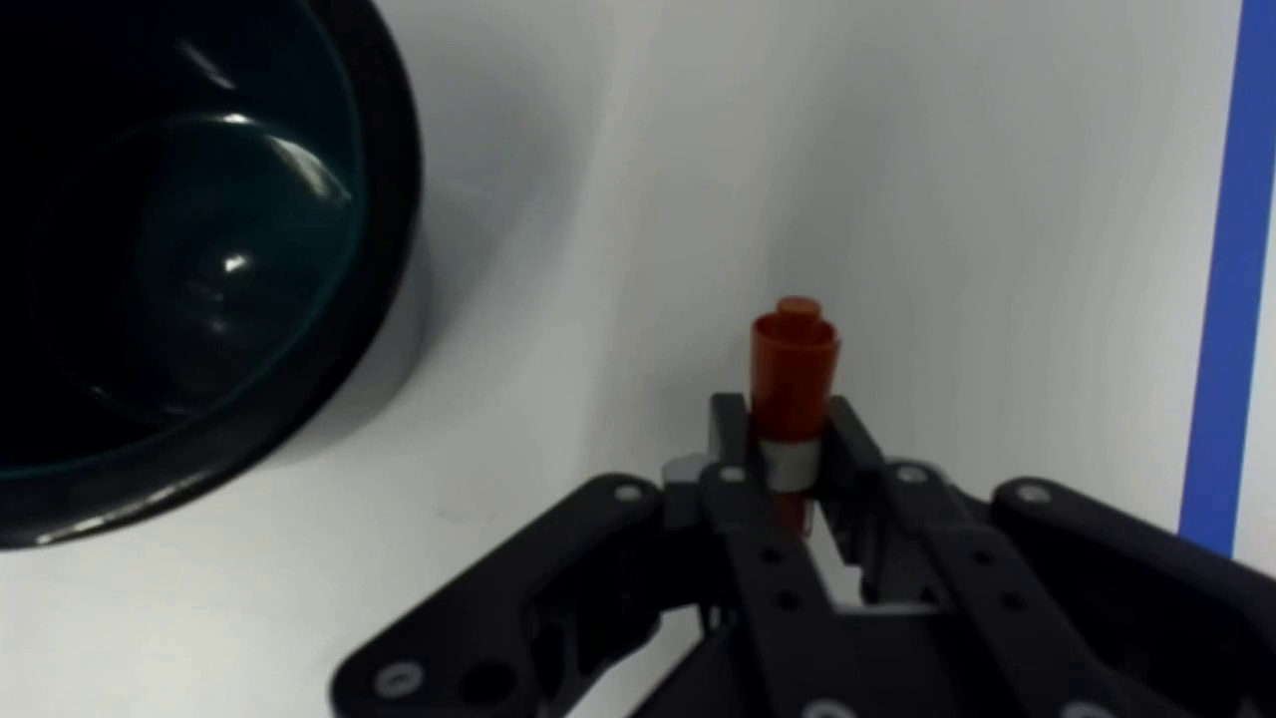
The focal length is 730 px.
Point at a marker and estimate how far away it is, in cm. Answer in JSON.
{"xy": [795, 373], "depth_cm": 14.9}
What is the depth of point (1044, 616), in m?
0.085
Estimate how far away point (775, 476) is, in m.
0.155
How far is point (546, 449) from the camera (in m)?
0.206
